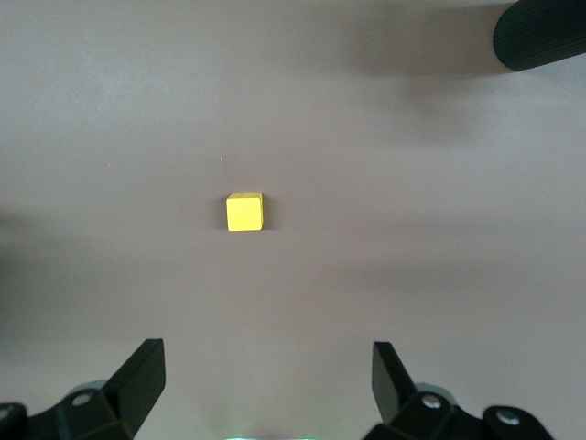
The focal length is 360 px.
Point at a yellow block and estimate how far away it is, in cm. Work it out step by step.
Position in the image: (243, 206)
Endpoints: (244, 193), (245, 230)
Size in the image = √((245 - 244)² + (230 - 193)²) = 37 px
Physical size ≈ 5.4 cm
Depth = focal length × physical size / size in the image = 360 × 5.4 / 37 = 52.5 cm
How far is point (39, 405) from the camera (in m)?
0.64
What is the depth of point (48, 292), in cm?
59.1
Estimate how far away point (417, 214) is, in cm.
58.0
